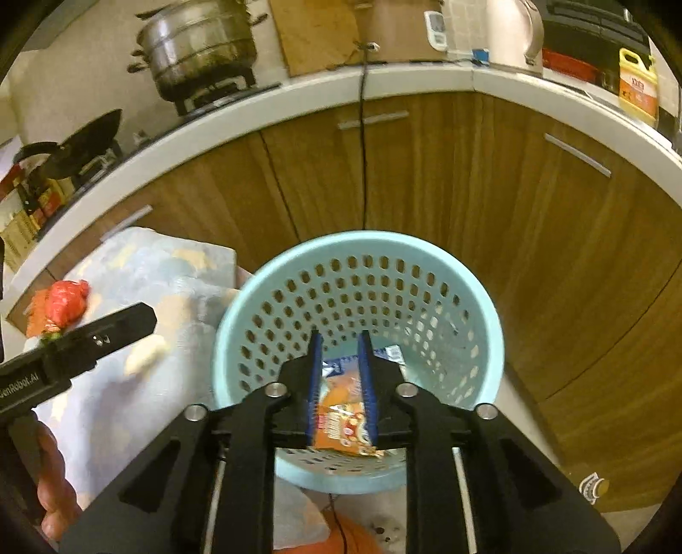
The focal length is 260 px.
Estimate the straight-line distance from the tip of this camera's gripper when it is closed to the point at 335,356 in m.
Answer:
0.312

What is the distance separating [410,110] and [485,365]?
45.8 cm

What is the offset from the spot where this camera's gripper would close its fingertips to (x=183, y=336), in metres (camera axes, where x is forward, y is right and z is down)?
(0.060, -0.134, 0.014)

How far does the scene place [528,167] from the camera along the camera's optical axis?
38.3 cm

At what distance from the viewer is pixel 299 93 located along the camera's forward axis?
33.4 cm

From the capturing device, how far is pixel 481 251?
660mm

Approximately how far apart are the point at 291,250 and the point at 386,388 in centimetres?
24.7

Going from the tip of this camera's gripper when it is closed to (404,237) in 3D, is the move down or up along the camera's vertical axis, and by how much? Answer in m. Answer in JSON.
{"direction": "up", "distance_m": 0.081}

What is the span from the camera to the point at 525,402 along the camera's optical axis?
23.84 inches

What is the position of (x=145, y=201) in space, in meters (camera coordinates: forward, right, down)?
(0.357, -0.345, -0.134)

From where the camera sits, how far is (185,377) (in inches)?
6.63

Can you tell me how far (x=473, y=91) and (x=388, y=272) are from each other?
0.456 m

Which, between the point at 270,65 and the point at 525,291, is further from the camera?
the point at 270,65

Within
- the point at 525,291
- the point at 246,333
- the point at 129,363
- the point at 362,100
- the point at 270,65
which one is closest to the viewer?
the point at 129,363

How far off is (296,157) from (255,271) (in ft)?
0.862

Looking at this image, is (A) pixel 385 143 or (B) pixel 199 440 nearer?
(B) pixel 199 440

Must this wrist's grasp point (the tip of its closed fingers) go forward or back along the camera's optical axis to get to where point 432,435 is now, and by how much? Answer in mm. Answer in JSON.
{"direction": "back", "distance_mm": 71}

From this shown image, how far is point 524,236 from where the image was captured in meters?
0.469

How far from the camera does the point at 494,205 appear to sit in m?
0.535

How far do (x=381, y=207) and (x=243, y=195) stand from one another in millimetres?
293

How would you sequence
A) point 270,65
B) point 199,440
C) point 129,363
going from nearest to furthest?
point 199,440 < point 129,363 < point 270,65

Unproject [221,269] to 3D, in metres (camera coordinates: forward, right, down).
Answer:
(0.310, -0.151, -0.009)

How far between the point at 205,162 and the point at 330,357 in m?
0.389

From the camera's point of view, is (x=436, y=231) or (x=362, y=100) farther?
(x=436, y=231)

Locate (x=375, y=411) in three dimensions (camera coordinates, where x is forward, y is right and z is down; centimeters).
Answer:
(7.4, 1.1, 4.2)

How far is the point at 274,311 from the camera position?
0.311 m

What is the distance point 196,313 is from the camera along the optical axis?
0.708ft
